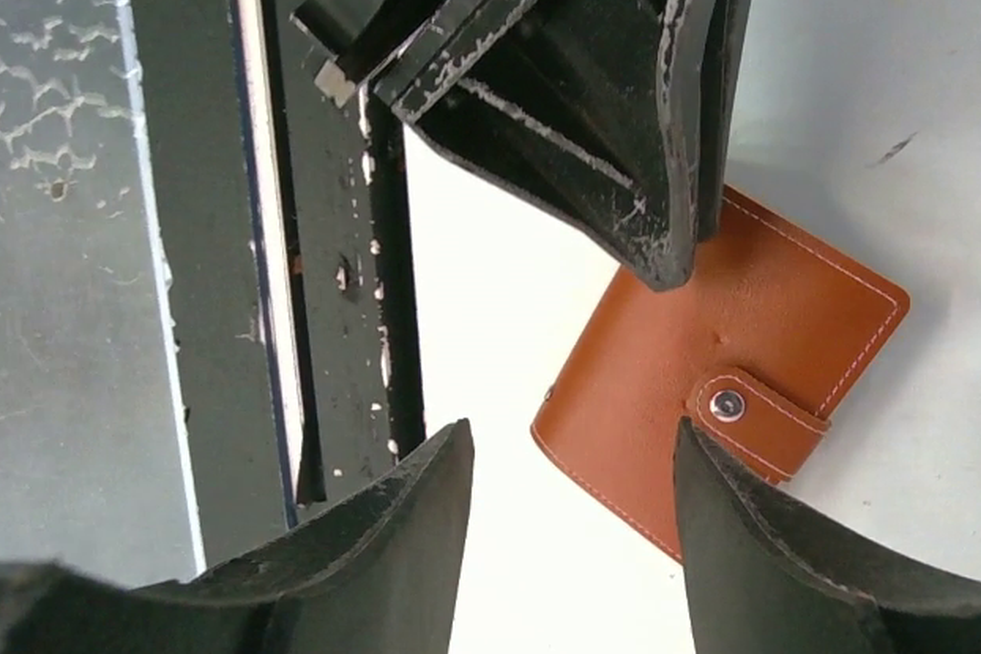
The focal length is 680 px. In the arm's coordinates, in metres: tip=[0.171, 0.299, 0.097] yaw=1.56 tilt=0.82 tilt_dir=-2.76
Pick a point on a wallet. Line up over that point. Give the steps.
Wallet: at (737, 352)
Going straight down, the gripper lands at: (650, 388)
Gap right in the picture ≈ 0.026 m
Gap up in the picture ≈ 0.012 m
Picture right, in the arm's axes = (cos(yaw), sin(yaw)) = (cos(1.56), sin(1.56)) = (0.011, 1.000)
Picture up, in the arm's axes = (-sin(yaw), cos(yaw)) = (-1.000, 0.011)
Move = gap right · picture right + gap up · picture up = 0.026 · (0.011, 1.000) + 0.012 · (-1.000, 0.011) = (-0.012, 0.026) m
Target = tip + move = (0.171, 0.299) + (-0.012, 0.026) = (0.159, 0.325) m
Length of the move = √((-0.012)² + 0.026²) = 0.029 m
Lined up to begin with (within 0.02 m)? 0.029 ≥ 0.02, so no
